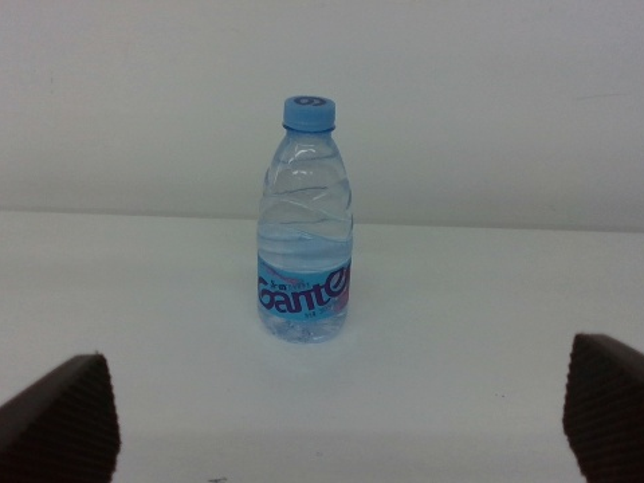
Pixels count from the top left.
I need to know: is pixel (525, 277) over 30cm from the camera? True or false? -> True
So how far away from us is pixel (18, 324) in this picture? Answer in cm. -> 43.7cm
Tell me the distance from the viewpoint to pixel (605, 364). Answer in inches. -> 4.1in
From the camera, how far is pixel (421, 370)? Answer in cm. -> 42.2cm
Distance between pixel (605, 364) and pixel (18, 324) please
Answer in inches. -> 16.8in
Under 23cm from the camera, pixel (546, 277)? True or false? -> False
